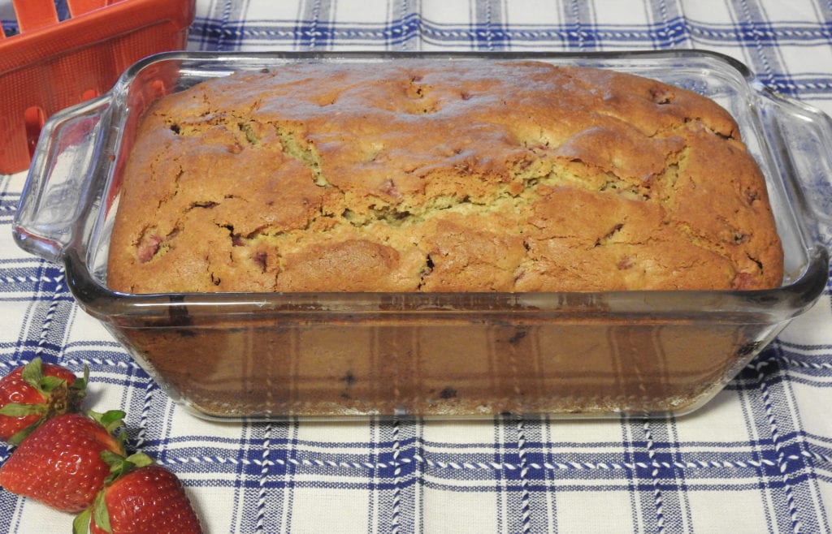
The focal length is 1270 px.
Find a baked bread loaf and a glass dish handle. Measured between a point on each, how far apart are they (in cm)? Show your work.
Baked bread loaf: pixel (438, 184), depth ≈ 40.8 cm
Glass dish handle: pixel (60, 180), depth ≈ 42.5 cm
Gap across the image ≈ 12.6 cm
Depth gap = 42.5 − 40.8 = 1.7 cm
Distance = √(gap across the image² + depth gap²) = √(12.6² + 1.7²) = 12.7 cm
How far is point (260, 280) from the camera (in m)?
0.39
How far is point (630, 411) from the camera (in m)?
0.43
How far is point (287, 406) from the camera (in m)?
0.43
